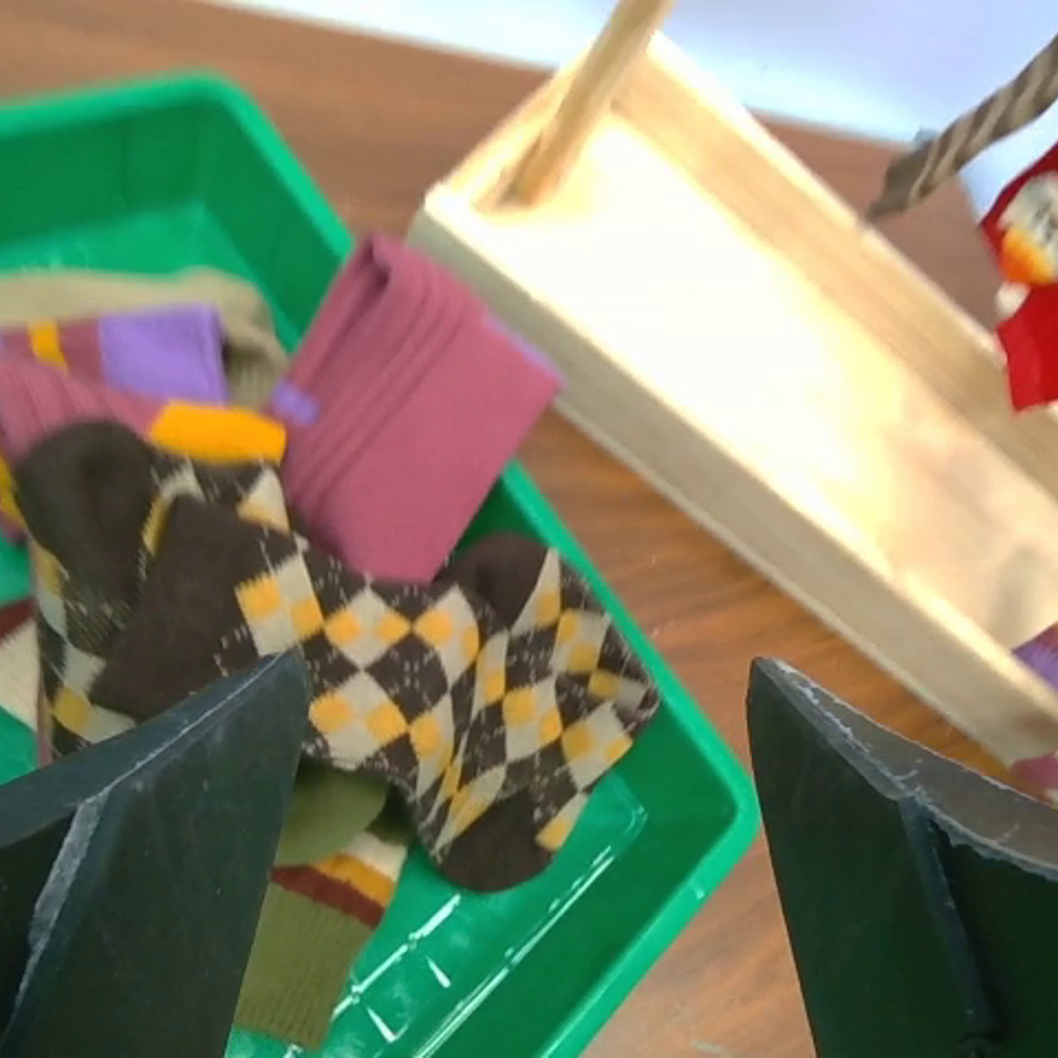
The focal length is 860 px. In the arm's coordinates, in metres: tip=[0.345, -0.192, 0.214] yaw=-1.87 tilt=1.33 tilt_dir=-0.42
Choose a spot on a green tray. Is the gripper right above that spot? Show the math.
Green tray: at (164, 175)
Spot straight below the gripper: (369, 779)
Gap right in the picture ≈ -0.095 m
Gap up in the picture ≈ 0.248 m
Picture right, in the arm's axes = (cos(yaw), sin(yaw)) = (cos(-1.87), sin(-1.87)) = (-0.295, -0.956)
Picture up, in the arm's axes = (-sin(yaw), cos(yaw)) = (0.956, -0.295)
Move = gap right × picture right + gap up × picture up = -0.095 × (-0.295, -0.956) + 0.248 × (0.956, -0.295) = (0.265, 0.018) m
New position = tip + move = (0.345, -0.192) + (0.265, 0.018) = (0.610, -0.174) m
Distance to move = √(0.265² + 0.018²) = 0.266 m
Lined up (within 0.02 m)? 0.266 ≥ 0.02, so no
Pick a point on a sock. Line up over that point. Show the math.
Sock: at (408, 402)
Spot straight below the gripper: (369, 779)
Gap right in the picture ≈ 0.006 m
Gap up in the picture ≈ 0.138 m
Picture right, in the arm's axes = (cos(yaw), sin(yaw)) = (cos(-1.87), sin(-1.87)) = (-0.295, -0.956)
Picture up, in the arm's axes = (-sin(yaw), cos(yaw)) = (0.956, -0.295)
Move = gap right × picture right + gap up × picture up = 0.006 × (-0.295, -0.956) + 0.138 × (0.956, -0.295) = (0.130, -0.046) m
New position = tip + move = (0.345, -0.192) + (0.130, -0.046) = (0.475, -0.238) m
Distance to move = √(0.130² + (-0.046)²) = 0.138 m
Lined up before the move (within 0.02 m)? 0.138 ≥ 0.02, so no
